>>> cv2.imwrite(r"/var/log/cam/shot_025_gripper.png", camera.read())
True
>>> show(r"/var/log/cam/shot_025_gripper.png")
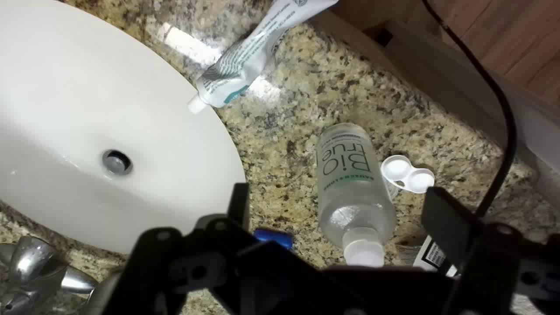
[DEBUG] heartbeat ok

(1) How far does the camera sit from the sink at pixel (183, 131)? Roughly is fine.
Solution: 38cm
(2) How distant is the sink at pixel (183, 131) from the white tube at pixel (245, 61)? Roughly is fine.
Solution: 13cm
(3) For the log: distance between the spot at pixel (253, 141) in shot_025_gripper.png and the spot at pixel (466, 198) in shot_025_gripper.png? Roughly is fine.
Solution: 25cm
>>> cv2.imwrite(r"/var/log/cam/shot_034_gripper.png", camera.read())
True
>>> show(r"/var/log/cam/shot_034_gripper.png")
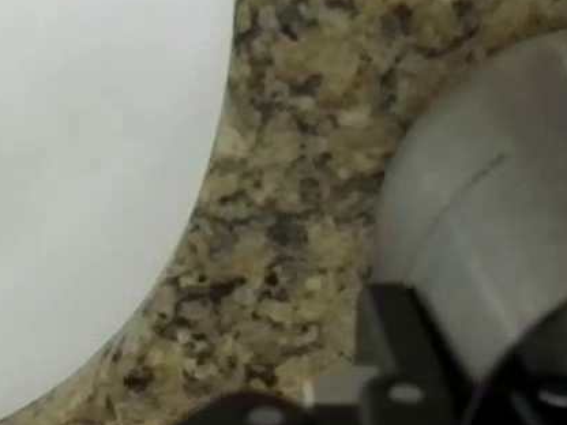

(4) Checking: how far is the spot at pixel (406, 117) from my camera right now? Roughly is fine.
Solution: 26cm
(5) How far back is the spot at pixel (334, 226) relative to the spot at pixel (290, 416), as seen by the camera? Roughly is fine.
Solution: 15cm
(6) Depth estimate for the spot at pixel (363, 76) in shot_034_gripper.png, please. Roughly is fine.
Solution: 26cm
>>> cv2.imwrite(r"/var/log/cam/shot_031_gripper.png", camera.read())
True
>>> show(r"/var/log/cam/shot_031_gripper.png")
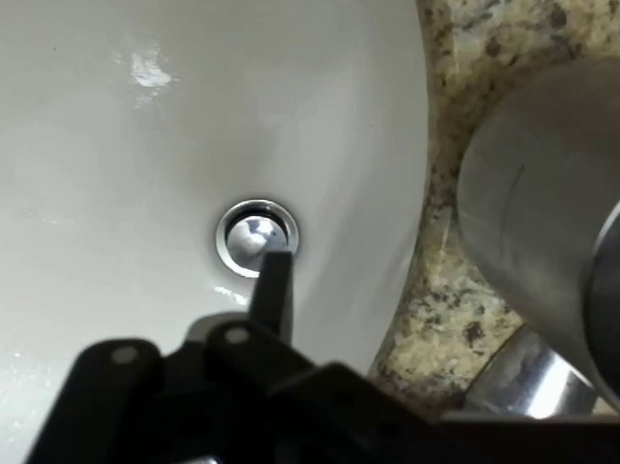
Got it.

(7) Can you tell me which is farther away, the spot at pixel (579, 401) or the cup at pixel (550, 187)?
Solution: the spot at pixel (579, 401)
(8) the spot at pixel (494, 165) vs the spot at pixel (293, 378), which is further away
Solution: the spot at pixel (494, 165)
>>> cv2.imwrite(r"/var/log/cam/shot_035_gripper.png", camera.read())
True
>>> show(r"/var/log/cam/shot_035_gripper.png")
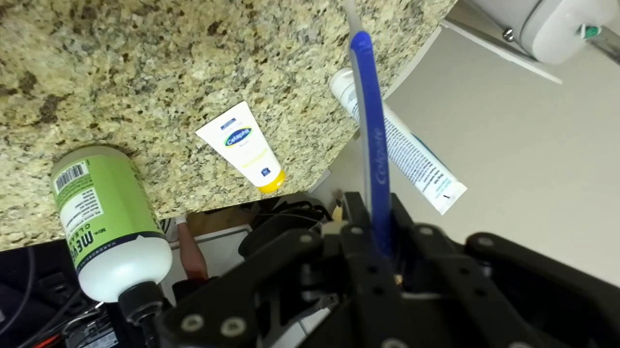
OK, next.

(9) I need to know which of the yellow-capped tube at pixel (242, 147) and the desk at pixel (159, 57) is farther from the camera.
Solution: the yellow-capped tube
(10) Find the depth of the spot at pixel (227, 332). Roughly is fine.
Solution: 8cm
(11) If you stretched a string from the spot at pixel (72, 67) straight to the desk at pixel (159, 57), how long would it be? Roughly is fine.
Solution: 6cm
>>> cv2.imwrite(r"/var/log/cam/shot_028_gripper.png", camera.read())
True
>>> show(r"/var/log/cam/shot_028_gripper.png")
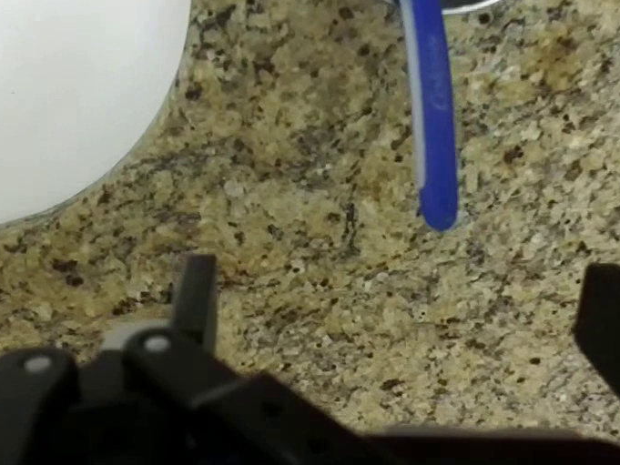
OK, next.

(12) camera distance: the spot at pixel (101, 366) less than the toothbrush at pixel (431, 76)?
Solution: yes
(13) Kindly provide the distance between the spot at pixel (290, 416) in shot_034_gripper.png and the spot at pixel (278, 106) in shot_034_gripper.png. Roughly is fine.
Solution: 15cm
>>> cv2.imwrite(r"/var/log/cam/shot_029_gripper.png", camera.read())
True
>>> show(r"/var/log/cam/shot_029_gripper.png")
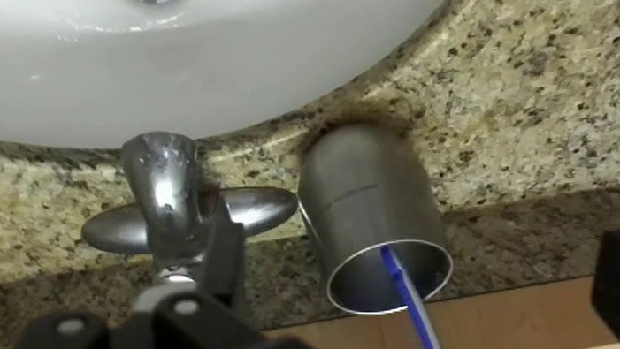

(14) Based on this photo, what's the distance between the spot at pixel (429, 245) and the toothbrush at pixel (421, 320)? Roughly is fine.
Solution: 5cm
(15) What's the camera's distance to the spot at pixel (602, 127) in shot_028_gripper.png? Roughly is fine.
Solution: 35cm
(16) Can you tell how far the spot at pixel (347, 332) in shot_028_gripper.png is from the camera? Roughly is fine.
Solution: 41cm
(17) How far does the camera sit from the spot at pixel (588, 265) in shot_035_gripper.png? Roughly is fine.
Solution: 107cm
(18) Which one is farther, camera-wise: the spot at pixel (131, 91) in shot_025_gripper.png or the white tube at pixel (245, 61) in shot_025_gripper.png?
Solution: the spot at pixel (131, 91) in shot_025_gripper.png
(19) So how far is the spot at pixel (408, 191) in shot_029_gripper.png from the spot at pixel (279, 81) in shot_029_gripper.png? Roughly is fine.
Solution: 12cm
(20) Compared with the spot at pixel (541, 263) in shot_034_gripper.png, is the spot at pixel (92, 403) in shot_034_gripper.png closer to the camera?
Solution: no
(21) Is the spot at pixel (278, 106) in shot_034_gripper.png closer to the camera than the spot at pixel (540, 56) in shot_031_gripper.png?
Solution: no
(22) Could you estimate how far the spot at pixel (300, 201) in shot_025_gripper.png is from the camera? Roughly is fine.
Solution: 40cm
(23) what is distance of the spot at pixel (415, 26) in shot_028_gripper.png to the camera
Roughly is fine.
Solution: 18cm
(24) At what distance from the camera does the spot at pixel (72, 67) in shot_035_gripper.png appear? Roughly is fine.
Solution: 24cm
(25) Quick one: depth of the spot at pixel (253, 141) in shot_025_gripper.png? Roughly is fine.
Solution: 36cm
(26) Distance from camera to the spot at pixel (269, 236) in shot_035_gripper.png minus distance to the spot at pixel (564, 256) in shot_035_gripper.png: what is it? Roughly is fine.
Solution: 58cm
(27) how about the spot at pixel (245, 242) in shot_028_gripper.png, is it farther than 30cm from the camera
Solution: yes
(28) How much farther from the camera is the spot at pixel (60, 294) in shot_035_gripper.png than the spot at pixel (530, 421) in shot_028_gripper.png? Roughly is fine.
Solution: 20cm
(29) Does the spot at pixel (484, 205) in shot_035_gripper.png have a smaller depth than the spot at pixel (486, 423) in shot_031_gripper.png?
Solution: no
